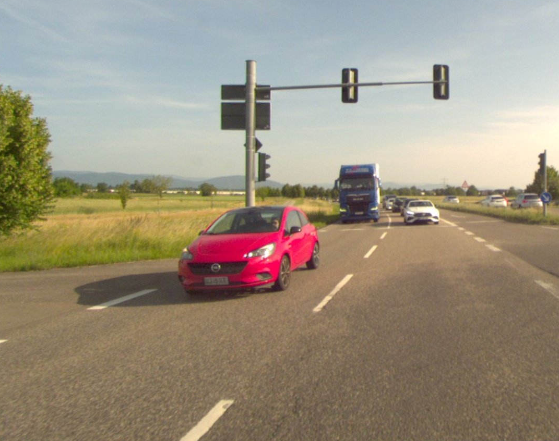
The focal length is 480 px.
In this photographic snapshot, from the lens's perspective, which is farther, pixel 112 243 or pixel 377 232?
pixel 377 232

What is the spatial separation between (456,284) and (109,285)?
24.7ft

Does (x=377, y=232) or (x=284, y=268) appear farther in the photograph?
(x=377, y=232)

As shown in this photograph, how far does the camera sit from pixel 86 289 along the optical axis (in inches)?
458

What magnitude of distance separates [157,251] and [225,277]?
29.2ft

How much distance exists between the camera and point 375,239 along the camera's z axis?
19048mm

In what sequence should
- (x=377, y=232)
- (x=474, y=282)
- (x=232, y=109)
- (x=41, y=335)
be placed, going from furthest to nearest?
1. (x=377, y=232)
2. (x=232, y=109)
3. (x=474, y=282)
4. (x=41, y=335)

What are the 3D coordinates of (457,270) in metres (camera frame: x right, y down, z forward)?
(3.93, 1.13, 9.91)

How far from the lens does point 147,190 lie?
54792mm

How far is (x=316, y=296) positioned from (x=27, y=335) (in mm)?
3949

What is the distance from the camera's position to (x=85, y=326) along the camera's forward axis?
26.8ft

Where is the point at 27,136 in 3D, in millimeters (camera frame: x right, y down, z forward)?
(-8139, -2965, 20127)

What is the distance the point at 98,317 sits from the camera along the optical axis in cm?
876

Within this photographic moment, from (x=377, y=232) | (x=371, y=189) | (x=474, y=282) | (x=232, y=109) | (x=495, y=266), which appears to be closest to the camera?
(x=474, y=282)

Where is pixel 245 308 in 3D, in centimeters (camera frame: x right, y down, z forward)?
(-40, 141, 824)

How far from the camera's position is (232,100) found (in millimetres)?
20361

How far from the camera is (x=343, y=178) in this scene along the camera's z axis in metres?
30.6

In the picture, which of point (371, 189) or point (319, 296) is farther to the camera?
point (371, 189)

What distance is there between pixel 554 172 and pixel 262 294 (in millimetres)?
59177

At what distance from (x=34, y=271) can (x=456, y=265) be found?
1036 centimetres

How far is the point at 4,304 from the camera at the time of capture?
10585 millimetres

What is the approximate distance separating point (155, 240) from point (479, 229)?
44.1 ft

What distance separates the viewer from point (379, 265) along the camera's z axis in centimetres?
1166
